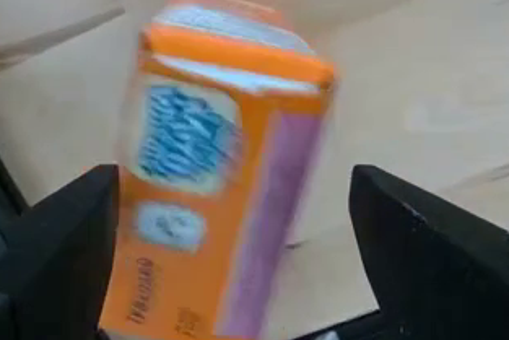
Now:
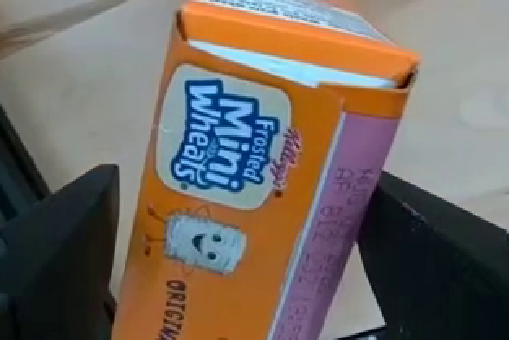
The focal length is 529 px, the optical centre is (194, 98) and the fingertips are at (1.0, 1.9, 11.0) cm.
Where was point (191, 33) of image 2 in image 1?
[154, 48]
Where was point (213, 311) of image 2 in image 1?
[176, 284]
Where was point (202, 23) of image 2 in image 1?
[163, 40]
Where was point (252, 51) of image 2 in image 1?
[205, 62]
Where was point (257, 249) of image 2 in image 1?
[213, 229]
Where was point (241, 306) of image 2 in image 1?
[199, 280]
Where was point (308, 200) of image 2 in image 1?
[250, 186]
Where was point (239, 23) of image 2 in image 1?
[194, 40]
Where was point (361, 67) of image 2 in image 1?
[292, 74]
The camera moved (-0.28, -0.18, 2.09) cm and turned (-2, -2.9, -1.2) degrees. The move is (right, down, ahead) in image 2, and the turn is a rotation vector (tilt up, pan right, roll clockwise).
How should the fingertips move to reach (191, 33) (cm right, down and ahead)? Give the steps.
Same point in image 1: (154, 48)
Lens distortion: small
Without the rotation = (154, 48) rotated by (2, 2.9, 1.2) degrees = (182, 29)
Parallax in x = 182 - 191 = -9 px, too small to triangulate
Depth by eye ≈ 9.2 cm
Right of the camera = (x - centre x) · depth / focal length = (191 - 194) · 9.2 / 529 = -0.1 cm
Down from the camera = (y - centre y) · depth / focal length = (33 - 98) · 9.2 / 529 = -1.1 cm
From the fingertips = (right, down, depth) - fingertips = (-0.1, -1.1, 9.2) - (1.0, 1.9, 11.0) = (-1.1, -3.0, -1.8) cm
Between the fingers? no
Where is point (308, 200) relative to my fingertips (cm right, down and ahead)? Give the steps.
Same point in image 1: (250, 186)
Lens distortion: small
Without the rotation = (250, 186) rotated by (2, 2.9, 1.2) degrees = (275, 169)
Parallax in x = 275 - 308 = -33 px
Pixels from centre = 275 - 194 = 81 px
Depth = (focal length · move right - pixels from centre · move ahead) / parallax = (529 · (-0.28) - 81 · 2.09) / (-33) = (-148.12 - 169.29) / (-33) = -317.41 / (-33) = 9.6 cm
Right of the camera = (x - centre x) · depth / focal length = (308 - 194) · 9.6 / 529 = 2.1 cm
Down from the camera = (y - centre y) · depth / focal length = (200 - 98) · 9.6 / 529 = 1.9 cm
From the fingertips = (right, down, depth) - fingertips = (2.1, 1.9, 9.6) - (1.0, 1.9, 11.0) = (1.1, 0.0, -1.4) cm
Between the fingers? yes
